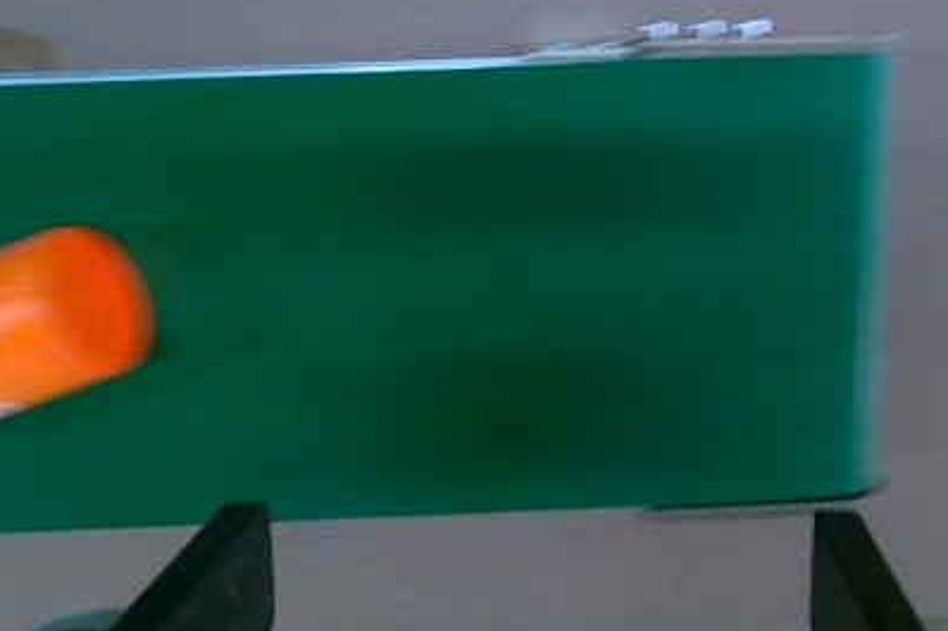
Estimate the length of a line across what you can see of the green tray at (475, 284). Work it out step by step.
Real size ~ 14.6 cm
Edges: (357, 67), (372, 512)
Apparent size = sqrt((372 - 357)**2 + (512 - 67)**2) = 445 px
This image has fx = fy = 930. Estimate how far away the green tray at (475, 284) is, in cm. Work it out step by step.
Depth = focal length * real size / apparent size = 930 * 14.6 / 445 = 30.5 cm
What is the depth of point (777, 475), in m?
0.308
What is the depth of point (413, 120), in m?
0.278
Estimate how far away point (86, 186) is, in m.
0.278
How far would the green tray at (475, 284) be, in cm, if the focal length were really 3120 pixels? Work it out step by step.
Depth = focal length * real size / apparent size = 3120 * 14.6 / 445 = 102.4 cm
